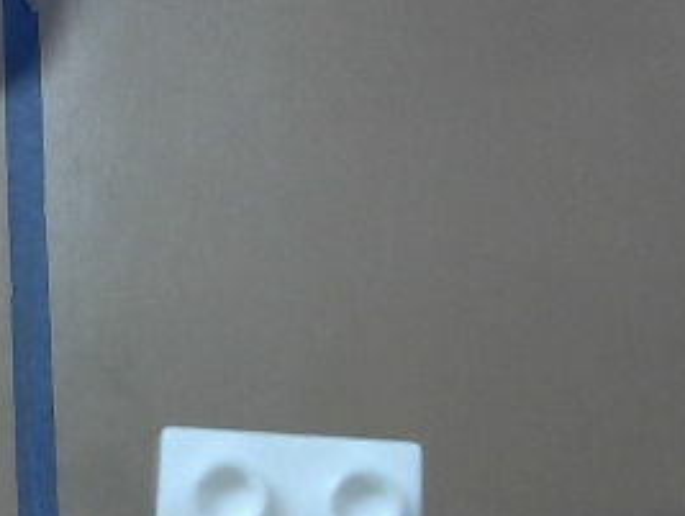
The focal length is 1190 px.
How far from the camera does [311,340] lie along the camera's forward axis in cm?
29.9

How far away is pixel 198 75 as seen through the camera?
12.40 inches

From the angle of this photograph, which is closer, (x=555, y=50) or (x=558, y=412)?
(x=558, y=412)

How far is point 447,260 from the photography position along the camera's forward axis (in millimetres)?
305

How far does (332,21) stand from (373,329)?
8.4 cm

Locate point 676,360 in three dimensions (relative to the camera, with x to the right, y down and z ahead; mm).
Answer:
(80, 25, 300)

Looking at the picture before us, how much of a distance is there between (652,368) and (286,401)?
3.49 inches

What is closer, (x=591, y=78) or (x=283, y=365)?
(x=283, y=365)

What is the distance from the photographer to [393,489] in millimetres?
144

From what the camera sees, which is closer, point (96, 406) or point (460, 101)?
point (96, 406)

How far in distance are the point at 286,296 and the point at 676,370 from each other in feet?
0.313

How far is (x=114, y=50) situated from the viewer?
316 millimetres

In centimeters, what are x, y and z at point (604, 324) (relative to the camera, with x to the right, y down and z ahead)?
(6.3, 1.6, 30.2)

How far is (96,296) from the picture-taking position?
0.984 ft

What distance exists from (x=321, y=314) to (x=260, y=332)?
16mm

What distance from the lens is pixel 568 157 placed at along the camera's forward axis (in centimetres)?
31.2

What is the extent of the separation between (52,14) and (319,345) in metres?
0.116

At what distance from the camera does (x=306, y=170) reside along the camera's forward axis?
309mm

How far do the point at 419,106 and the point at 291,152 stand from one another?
0.035 meters

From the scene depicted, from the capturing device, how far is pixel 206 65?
316mm

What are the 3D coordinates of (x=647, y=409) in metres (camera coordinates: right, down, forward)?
(0.072, 0.036, 0.297)
